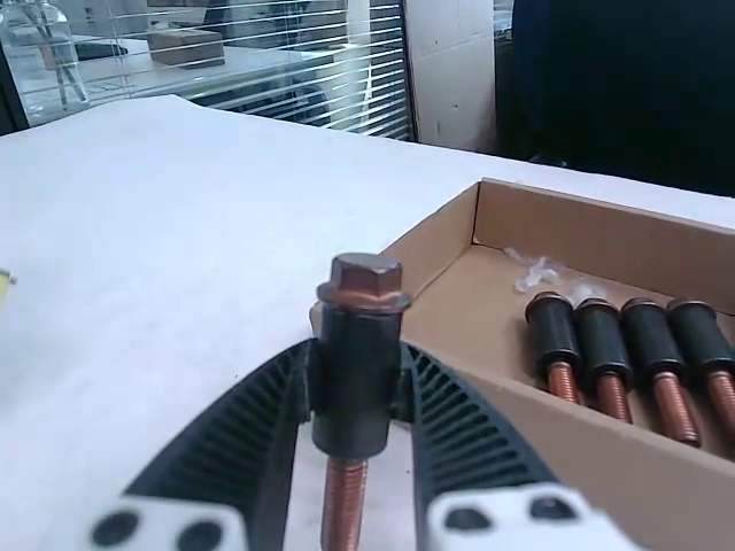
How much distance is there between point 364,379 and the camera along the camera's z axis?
11.6cm

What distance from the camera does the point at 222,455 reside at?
0.293ft

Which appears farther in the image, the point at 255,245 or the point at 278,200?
the point at 278,200

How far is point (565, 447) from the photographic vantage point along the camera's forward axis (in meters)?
0.149

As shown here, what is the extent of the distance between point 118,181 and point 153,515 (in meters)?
0.420

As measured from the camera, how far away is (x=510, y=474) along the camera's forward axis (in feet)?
0.277

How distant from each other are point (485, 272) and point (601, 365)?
3.90 inches

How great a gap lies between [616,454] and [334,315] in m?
0.088

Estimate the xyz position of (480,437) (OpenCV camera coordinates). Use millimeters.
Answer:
(18, 29, 94)

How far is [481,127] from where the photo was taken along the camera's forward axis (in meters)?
1.780

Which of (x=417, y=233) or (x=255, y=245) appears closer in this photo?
(x=417, y=233)

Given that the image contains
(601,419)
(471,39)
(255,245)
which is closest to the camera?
(601,419)

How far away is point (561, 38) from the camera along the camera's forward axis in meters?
0.657

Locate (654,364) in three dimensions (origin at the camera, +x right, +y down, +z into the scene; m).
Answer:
(0.104, 0.034, 0.198)

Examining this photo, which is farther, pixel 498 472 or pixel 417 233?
pixel 417 233

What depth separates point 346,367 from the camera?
0.116m

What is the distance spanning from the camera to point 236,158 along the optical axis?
0.487 metres

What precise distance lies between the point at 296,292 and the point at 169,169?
25.1cm

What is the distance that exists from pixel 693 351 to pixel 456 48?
147.5 cm

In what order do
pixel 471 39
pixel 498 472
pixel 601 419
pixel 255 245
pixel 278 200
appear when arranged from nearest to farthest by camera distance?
pixel 498 472 → pixel 601 419 → pixel 255 245 → pixel 278 200 → pixel 471 39

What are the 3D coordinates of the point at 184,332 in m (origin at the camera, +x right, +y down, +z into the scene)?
(-0.093, 0.027, 0.247)

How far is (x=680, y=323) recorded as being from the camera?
21.8cm

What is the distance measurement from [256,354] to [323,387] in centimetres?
12.0
